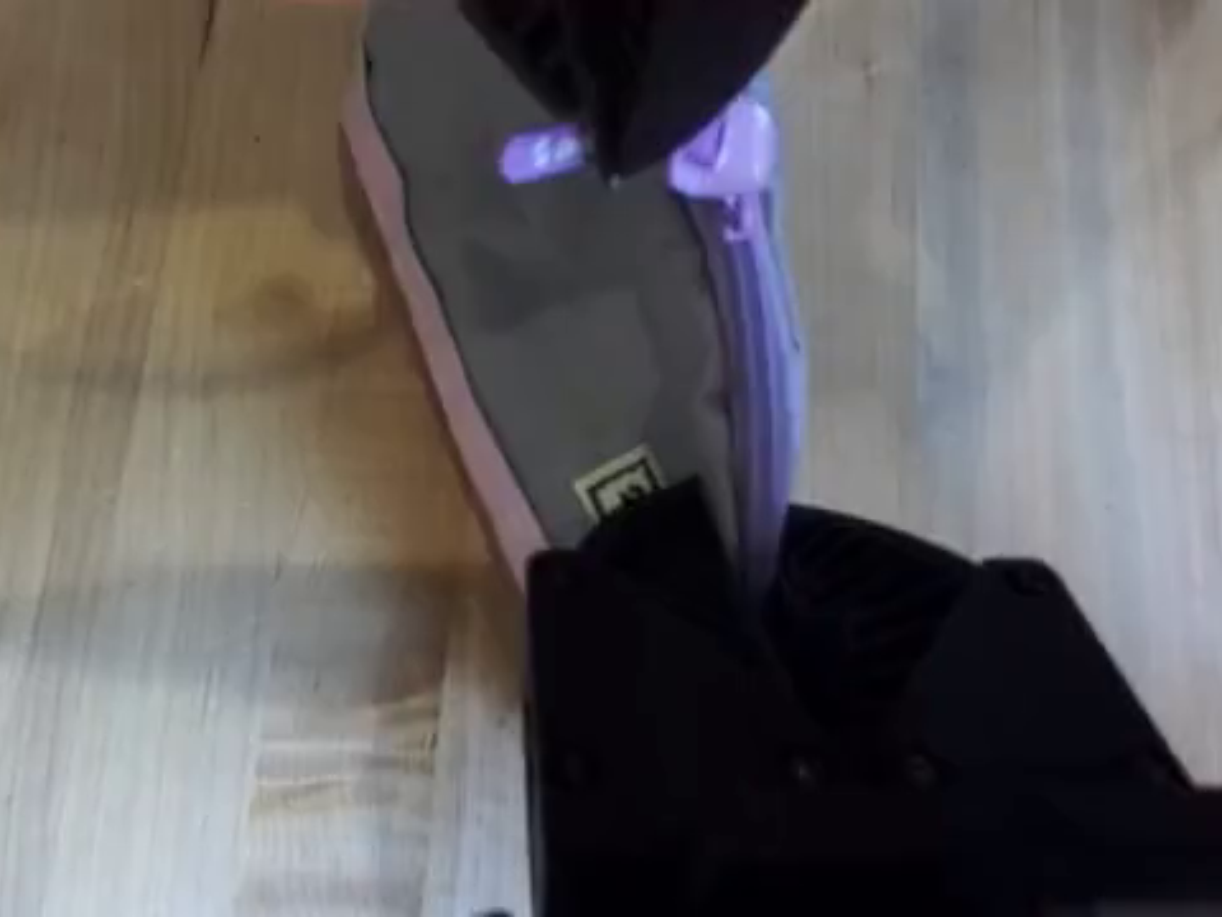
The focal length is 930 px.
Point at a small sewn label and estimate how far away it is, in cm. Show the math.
Pixel: (630, 467)
Edges: (583, 501), (656, 464)
Size in the image = sqrt((656 - 583)^2 + (501 - 464)^2) = 82 px
True size ≈ 1.8 cm
Distance from the camera = focal length * true size / size in the image = 930 * 1.8 / 82 = 20.4 cm
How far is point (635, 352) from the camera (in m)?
0.195
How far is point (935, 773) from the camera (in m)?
0.121
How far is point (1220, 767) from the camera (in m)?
0.280
